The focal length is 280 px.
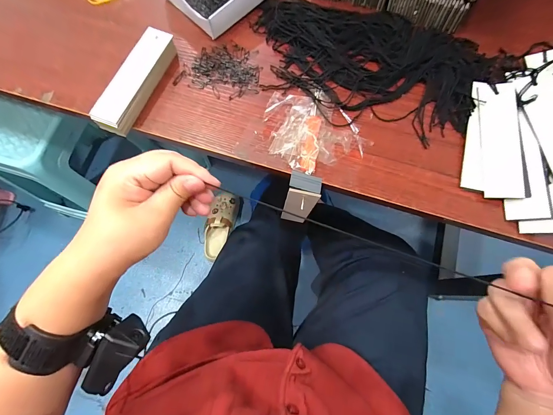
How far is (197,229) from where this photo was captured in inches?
40.04

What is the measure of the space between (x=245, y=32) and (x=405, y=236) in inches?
36.14

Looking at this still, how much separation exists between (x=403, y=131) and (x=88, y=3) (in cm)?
43.6

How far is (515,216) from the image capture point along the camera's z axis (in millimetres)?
272

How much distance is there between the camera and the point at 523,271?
0.19 m

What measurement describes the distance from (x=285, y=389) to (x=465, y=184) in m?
0.28

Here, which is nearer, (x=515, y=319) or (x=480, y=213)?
(x=515, y=319)

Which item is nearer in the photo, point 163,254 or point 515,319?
point 515,319

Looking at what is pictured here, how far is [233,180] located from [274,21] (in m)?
0.72

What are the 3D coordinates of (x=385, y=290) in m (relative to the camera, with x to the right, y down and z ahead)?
(0.158, 0.119, 0.409)

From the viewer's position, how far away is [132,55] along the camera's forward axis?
1.035ft

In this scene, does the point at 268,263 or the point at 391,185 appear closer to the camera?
the point at 391,185

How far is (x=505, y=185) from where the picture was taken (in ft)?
0.91

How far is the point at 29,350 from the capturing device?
0.684ft

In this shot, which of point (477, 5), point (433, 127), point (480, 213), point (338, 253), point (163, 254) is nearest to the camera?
point (480, 213)

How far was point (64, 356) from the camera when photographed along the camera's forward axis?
0.746ft

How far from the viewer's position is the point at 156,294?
3.225 ft

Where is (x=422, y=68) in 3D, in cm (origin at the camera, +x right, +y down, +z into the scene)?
(16.4, -15.6, 31.8)

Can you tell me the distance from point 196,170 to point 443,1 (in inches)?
13.55

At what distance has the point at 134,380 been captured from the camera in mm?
384

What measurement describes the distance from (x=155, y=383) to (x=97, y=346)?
168 millimetres

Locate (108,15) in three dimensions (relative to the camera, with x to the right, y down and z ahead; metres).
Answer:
(-0.218, -0.249, 0.368)

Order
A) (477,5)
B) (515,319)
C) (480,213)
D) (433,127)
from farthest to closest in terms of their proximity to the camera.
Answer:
(477,5), (433,127), (480,213), (515,319)
